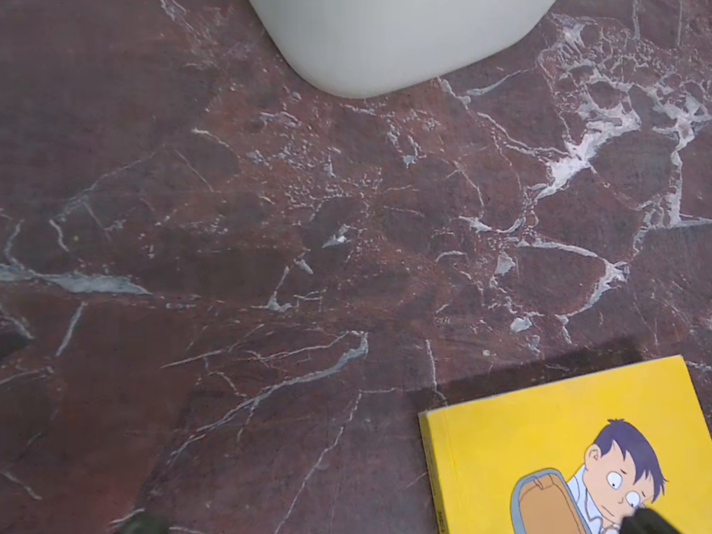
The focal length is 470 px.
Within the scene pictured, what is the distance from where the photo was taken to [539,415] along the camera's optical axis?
0.216 m

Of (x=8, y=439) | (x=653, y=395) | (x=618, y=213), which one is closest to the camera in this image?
(x=8, y=439)

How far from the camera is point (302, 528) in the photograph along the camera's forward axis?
198mm

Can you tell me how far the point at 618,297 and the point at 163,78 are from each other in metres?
0.270

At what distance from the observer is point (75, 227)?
0.693 feet

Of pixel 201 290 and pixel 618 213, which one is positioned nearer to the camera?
pixel 201 290

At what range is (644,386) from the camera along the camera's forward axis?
228 mm

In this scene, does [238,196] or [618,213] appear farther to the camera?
[618,213]

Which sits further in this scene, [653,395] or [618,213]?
[618,213]

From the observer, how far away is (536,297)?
0.830 feet

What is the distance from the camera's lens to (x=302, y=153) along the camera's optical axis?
24.4 cm

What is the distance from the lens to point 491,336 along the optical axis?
0.790 feet

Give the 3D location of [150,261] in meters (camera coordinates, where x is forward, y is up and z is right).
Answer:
(0.214, 0.002, -0.089)

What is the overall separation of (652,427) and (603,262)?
9.0 centimetres

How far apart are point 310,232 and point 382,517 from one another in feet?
0.414

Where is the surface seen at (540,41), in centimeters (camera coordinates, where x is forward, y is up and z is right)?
(30.7, 14.2, 12.5)

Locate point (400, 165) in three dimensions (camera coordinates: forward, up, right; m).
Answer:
(0.256, 0.052, 0.025)

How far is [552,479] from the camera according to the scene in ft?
0.687

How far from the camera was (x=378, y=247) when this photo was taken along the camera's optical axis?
240 millimetres

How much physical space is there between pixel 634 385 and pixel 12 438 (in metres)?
0.271

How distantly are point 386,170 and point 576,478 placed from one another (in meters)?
0.170

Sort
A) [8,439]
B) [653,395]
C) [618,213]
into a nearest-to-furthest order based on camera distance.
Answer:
1. [8,439]
2. [653,395]
3. [618,213]

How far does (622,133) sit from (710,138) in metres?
0.082
